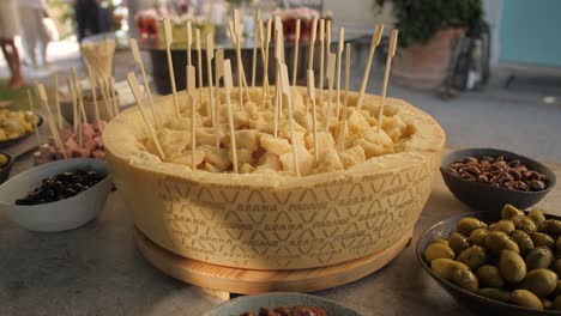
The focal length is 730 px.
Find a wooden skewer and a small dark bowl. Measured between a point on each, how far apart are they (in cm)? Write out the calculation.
Wooden skewer: at (229, 111), depth ≈ 77.6 cm
Small dark bowl: at (493, 193), depth ≈ 88.2 cm
Offset in the image plane ≈ 32.3 cm
Depth offset = 88.2 − 77.6 = 10.6 cm
Distance = √(offset in the image plane² + depth offset²) = √(32.3² + 10.6²) = 34.0 cm
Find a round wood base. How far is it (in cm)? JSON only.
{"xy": [264, 277], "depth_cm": 77.0}
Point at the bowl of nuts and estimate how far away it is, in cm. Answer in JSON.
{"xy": [495, 178], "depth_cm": 90.2}
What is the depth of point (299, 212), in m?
0.73
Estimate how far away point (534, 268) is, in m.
0.72
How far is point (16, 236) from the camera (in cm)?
88.8
